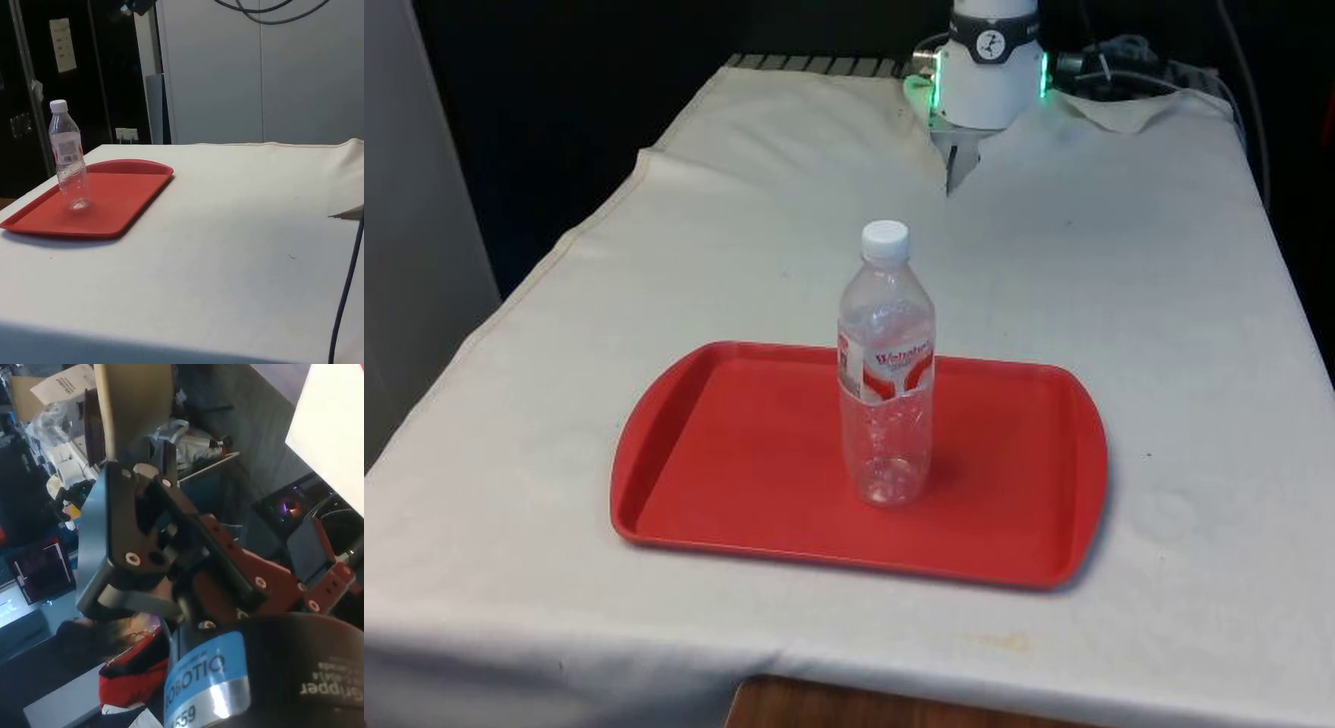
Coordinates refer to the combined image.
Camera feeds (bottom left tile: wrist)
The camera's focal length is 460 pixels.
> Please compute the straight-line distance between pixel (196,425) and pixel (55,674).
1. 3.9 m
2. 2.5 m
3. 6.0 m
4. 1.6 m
1.
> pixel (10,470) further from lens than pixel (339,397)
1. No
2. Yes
2.
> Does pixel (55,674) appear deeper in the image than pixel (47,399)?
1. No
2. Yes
2.
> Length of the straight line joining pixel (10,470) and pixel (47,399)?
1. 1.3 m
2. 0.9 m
1.
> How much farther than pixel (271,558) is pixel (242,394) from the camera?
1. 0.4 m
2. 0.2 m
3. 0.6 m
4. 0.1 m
3.
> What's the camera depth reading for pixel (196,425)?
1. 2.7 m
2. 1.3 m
1.
